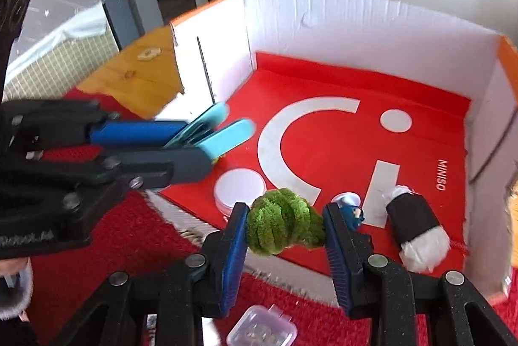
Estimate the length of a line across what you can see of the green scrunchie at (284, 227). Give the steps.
True span ≈ 2.7 cm
Edges: (278, 189), (288, 248)
Span in the image = √((288 - 278)² + (248 - 189)²) = 60 px
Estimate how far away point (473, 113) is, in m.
0.221
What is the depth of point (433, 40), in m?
0.205
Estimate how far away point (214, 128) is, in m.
0.138
